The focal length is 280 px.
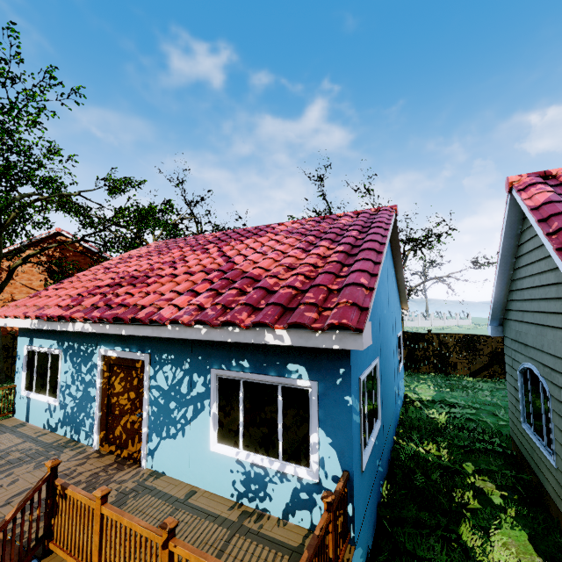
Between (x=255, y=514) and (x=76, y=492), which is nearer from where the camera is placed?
(x=76, y=492)

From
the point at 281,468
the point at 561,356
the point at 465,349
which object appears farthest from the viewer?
the point at 465,349

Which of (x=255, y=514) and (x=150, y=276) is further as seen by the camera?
(x=150, y=276)

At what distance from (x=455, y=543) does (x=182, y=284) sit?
6.83m

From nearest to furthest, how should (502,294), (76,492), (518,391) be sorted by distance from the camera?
(76,492) < (518,391) < (502,294)

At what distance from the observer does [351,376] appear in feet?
13.1

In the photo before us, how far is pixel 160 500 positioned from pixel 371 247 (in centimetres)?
578

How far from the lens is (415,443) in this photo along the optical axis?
26.6 feet

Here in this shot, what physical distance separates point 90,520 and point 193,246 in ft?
25.1

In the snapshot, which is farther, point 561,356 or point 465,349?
point 465,349

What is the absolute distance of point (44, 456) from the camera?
6086mm

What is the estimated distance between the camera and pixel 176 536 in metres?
3.96

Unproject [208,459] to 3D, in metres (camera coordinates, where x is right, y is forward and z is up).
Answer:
(-1.28, 4.96, -3.16)

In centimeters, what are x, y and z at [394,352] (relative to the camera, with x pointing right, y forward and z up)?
(383, 947, -241)

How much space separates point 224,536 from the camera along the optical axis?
3.96 meters

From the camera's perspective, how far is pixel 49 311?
6.82 metres

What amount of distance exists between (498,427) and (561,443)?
5.56 m

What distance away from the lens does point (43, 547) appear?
12.0 ft

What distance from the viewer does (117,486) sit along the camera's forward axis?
504 cm

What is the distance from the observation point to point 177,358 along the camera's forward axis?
18.0ft

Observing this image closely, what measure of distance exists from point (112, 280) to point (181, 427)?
16.5ft

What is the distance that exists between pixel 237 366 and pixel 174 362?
1510 mm

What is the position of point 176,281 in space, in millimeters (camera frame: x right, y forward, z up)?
(-2429, 6504, -10)
